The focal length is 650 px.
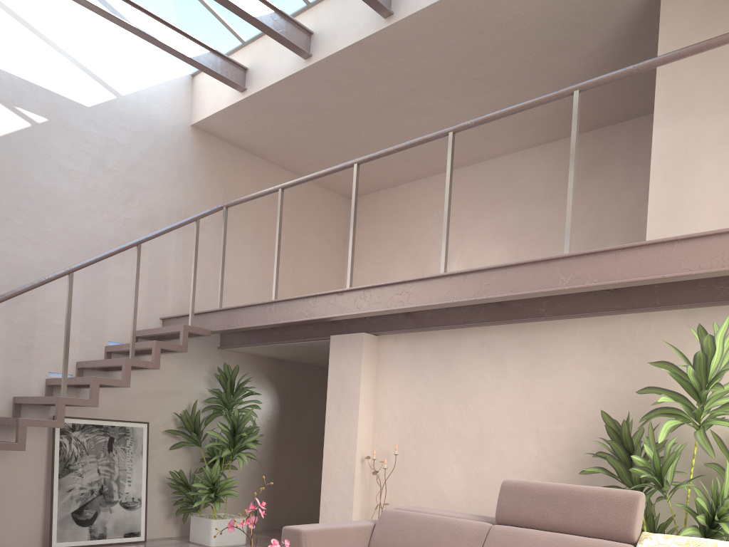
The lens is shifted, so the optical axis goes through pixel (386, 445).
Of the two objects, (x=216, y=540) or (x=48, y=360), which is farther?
(x=216, y=540)

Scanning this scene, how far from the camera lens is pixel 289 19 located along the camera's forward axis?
17.3 feet

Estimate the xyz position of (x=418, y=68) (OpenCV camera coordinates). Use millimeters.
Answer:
(267, -3161, 5409)

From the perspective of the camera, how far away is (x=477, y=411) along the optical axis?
485cm

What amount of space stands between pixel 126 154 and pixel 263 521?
4080 mm

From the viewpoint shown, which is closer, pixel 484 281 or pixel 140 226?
pixel 484 281

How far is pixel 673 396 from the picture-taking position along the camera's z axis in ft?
10.8

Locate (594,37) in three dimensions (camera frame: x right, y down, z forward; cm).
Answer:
(157, -308, 487)

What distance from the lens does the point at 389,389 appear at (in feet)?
17.8

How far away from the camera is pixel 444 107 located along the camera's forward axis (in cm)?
601

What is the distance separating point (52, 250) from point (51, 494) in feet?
7.07

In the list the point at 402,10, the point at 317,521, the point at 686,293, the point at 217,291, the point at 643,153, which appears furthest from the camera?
the point at 317,521

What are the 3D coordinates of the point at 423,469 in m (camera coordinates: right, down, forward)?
(0.30, 0.19, 5.16)

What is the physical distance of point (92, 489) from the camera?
591cm

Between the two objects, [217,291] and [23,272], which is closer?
[23,272]

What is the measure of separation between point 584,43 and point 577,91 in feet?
5.69

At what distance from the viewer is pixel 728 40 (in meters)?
3.14

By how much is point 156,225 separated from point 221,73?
154 centimetres

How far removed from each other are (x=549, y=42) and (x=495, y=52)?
42 centimetres

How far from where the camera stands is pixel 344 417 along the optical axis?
5.50 meters

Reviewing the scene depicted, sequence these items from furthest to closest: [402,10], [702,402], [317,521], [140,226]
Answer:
1. [317,521]
2. [140,226]
3. [402,10]
4. [702,402]

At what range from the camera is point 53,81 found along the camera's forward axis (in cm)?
564

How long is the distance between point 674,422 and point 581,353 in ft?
3.88
